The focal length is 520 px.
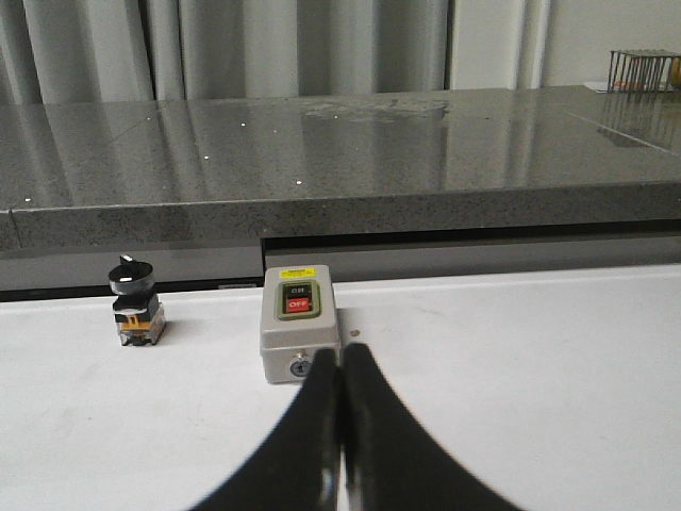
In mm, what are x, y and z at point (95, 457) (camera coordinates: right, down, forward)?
(-156, 138, 342)

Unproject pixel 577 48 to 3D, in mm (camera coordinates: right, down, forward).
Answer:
(501, -406, 1103)

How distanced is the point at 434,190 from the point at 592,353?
199 millimetres

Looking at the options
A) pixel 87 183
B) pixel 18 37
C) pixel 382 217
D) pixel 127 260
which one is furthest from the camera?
pixel 18 37

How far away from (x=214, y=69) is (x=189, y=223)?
2.237 ft

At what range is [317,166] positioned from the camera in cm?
60.4

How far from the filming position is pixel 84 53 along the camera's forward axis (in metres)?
1.060

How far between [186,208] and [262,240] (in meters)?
0.084

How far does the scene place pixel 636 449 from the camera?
336 millimetres

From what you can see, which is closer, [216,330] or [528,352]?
[528,352]

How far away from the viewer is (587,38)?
43.20 inches

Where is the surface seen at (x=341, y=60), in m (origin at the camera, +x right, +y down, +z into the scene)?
(0.008, -0.396, 1.137)

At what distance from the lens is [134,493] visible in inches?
12.47

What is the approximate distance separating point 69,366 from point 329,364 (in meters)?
0.399

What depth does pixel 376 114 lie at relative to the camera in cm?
87.4

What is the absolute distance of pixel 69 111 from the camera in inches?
38.22

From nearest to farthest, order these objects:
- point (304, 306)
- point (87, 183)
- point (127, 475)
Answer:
point (127, 475)
point (304, 306)
point (87, 183)

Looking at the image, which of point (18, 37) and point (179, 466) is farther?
point (18, 37)

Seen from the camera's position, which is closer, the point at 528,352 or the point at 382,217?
the point at 528,352

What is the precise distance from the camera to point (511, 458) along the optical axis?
0.332 metres

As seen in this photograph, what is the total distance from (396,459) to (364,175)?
19.98 inches

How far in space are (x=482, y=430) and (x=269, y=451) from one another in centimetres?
31.5

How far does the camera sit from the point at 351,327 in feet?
1.545
